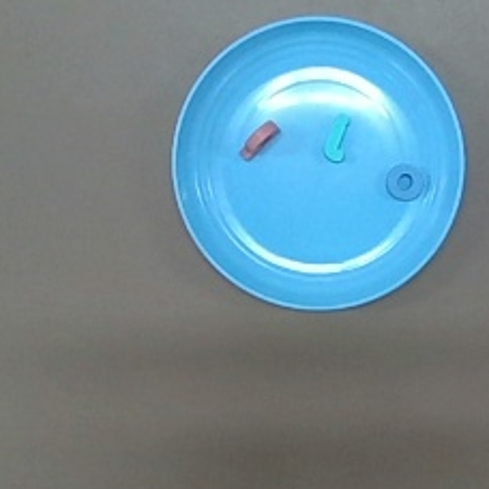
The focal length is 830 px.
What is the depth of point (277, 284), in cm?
58.7
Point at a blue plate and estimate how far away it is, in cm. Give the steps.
Location: (290, 241)
Endpoints: (214, 268), (422, 60)
Size in pixels = √((422 − 214)² + (268 − 60)²) = 294 px
Physical size ≈ 20.0 cm
Distance = focal length × physical size ÷ size in pixels = 830 × 20.0 ÷ 294 = 56.5 cm
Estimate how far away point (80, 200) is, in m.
0.590
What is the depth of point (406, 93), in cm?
56.8
